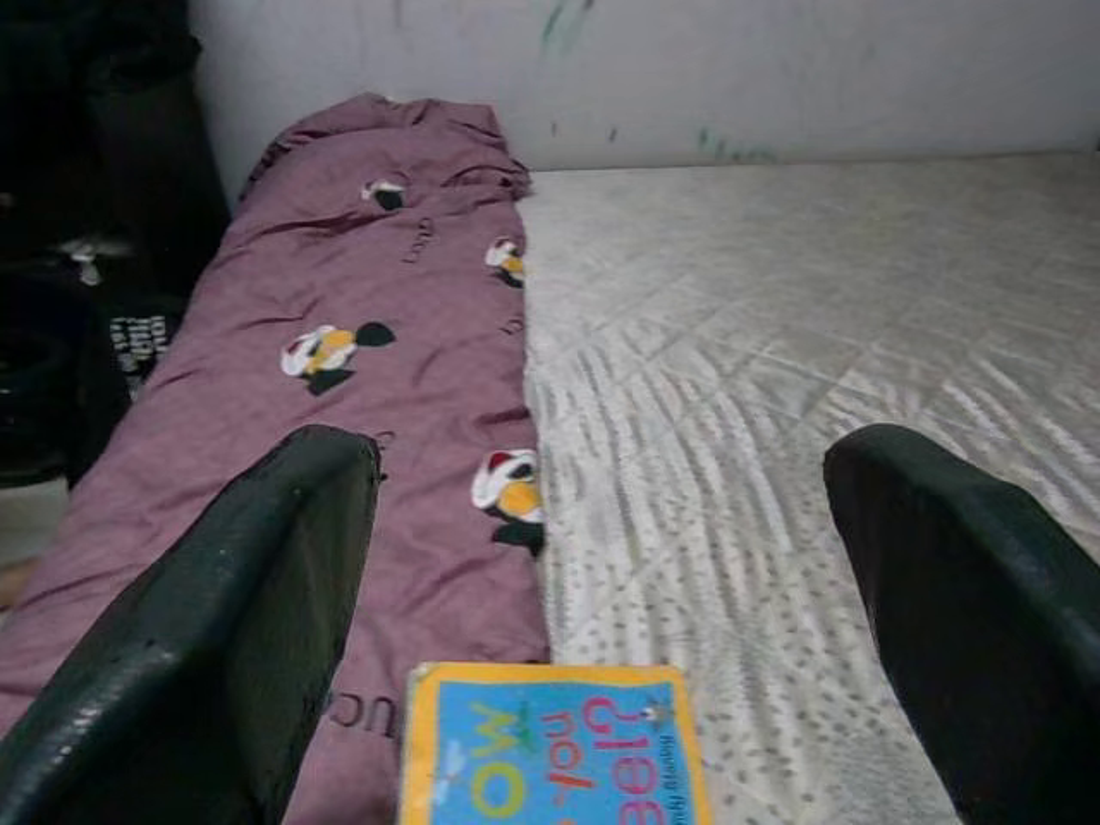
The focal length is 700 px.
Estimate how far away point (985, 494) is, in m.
0.074
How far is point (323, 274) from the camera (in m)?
0.962
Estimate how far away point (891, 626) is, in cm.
8.8
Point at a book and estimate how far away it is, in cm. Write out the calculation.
Location: (550, 746)
Endpoints: (406, 744), (696, 744)
Size in pixels = 696 - 406 = 290 px
True size ≈ 18.1 cm
Depth = focal length · true size / size in pixels = 700 · 18.1 / 290 = 43.7 cm
